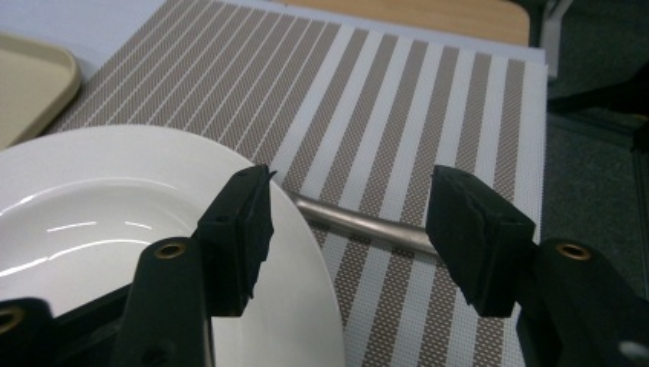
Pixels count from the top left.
Which is further off, the surface at (574, 129) or the white plate at (115, 207)? the surface at (574, 129)
Say the depth of the metal utensil handle at (360, 222). 6.7in
Depth reading at the surface at (181, 32)? 10.1in
Range to the surface at (52, 63)? 9.2in
Estimate the camera's range to the surface at (531, 250). 2.7in
Estimate the camera's range to the surface at (280, 146). 7.9in
How far into the scene is the surface at (48, 123), counting from the camera? 8.1in
I want to know how far the surface at (256, 185) is from the camera. 3.5in
